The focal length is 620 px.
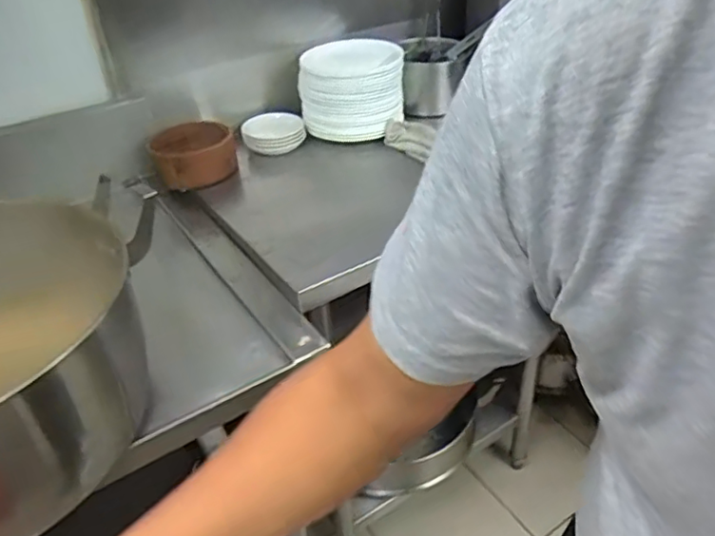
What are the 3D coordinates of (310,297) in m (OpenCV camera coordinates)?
(-0.064, 0.041, 0.844)

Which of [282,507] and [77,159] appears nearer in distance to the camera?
[282,507]

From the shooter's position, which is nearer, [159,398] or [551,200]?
[551,200]

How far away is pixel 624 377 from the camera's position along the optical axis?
279mm

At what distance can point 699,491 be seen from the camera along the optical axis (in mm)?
257

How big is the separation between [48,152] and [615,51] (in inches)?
42.12

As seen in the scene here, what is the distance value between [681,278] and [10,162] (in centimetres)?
110.2

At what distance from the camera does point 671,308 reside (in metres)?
0.24

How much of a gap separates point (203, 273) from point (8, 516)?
0.35m

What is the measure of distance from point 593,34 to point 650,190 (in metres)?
0.06

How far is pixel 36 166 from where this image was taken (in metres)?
1.09

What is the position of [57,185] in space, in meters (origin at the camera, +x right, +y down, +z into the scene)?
(-0.541, -0.149, 1.142)

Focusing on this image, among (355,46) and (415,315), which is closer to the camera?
(415,315)

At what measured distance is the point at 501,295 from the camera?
31.5cm

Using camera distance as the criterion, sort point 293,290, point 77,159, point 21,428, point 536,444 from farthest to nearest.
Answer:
point 536,444 > point 77,159 > point 293,290 > point 21,428

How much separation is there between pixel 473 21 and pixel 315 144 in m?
0.50

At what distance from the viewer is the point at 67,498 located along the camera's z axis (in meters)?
0.65

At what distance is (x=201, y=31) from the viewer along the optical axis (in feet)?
3.75

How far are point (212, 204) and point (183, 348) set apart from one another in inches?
15.18

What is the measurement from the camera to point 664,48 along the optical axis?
0.21 metres

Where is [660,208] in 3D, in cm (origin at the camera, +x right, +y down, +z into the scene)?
(11.7, -2.3, 23.2)

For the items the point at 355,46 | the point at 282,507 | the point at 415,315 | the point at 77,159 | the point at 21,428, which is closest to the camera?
the point at 415,315

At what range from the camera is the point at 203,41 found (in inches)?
45.56
